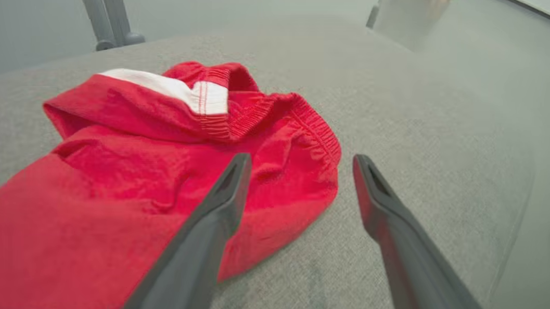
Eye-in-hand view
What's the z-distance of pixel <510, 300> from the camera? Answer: Approx. 21 inches
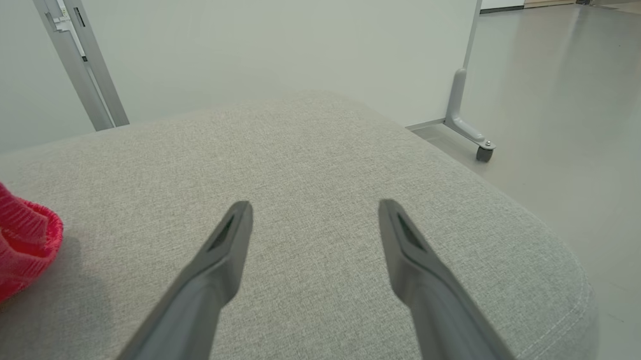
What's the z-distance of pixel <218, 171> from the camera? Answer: Approx. 13 inches
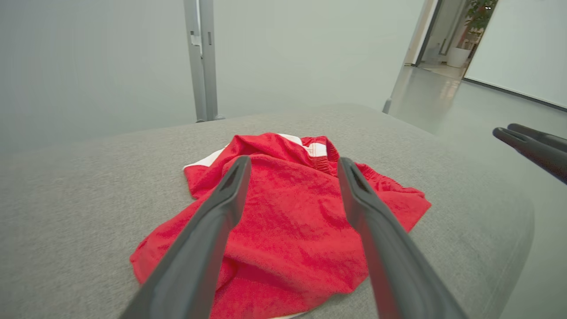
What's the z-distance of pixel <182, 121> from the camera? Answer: Approx. 28 inches
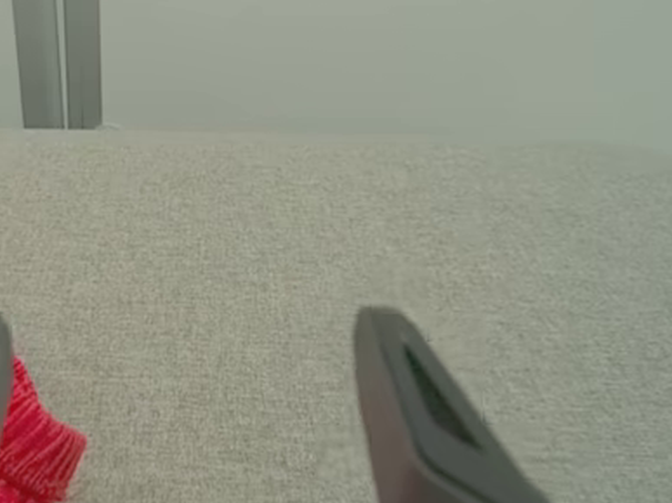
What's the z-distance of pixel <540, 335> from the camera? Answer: Approx. 13 inches
